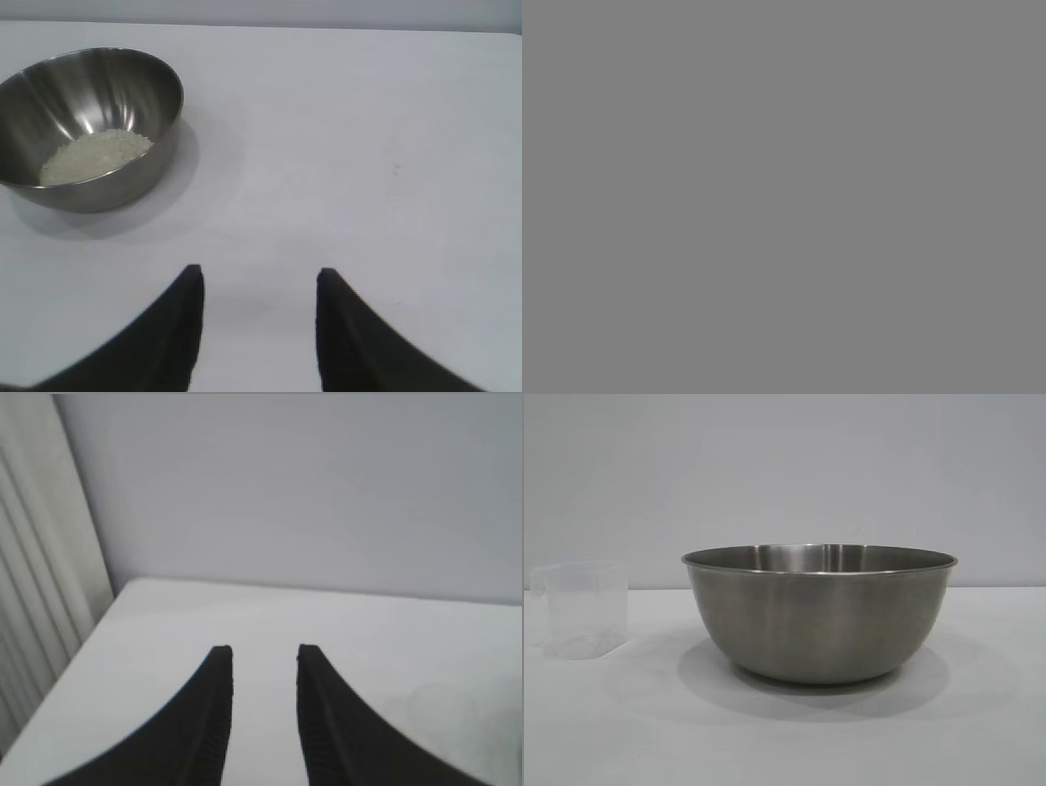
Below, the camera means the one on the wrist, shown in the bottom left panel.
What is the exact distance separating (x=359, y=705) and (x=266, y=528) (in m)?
0.577

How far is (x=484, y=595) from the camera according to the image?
26.11 inches

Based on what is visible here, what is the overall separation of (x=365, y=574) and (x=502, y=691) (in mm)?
255

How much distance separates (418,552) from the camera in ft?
2.091

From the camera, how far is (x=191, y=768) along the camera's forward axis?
6.4cm

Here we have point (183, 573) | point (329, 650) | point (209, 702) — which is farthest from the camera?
point (183, 573)

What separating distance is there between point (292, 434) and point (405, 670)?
0.335 metres

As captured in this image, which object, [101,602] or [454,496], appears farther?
[101,602]

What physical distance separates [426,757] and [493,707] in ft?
1.571

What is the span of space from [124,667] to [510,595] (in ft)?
1.895

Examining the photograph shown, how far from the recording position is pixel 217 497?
2.086 feet

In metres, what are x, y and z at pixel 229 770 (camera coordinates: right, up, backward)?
(-0.036, -0.191, -0.422)

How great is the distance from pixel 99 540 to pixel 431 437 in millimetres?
545

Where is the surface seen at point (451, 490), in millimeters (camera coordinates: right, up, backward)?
(249, 118, -570)

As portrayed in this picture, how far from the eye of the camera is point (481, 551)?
61.9cm

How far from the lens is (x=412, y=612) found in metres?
0.624

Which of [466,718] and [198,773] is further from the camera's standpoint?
[466,718]

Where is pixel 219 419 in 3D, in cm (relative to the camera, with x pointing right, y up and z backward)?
(-6.3, 20.9, -56.1)

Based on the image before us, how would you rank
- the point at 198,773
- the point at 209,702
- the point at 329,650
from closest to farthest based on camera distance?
the point at 198,773 → the point at 209,702 → the point at 329,650

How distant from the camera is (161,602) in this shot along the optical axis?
677mm

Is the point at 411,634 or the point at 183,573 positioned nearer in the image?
the point at 411,634

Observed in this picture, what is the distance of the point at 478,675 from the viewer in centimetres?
51.7

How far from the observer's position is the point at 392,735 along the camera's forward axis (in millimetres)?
78
